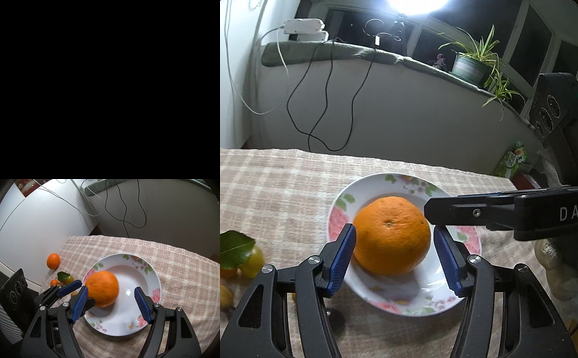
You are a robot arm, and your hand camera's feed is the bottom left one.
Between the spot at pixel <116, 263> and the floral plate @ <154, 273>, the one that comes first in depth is the floral plate @ <154, 273>.
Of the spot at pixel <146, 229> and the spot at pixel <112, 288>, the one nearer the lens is the spot at pixel <112, 288>.
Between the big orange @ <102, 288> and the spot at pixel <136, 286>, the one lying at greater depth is the spot at pixel <136, 286>.
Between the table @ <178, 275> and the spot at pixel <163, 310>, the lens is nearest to the spot at pixel <163, 310>.
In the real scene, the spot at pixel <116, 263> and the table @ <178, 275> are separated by fifteen centimetres, point to point.
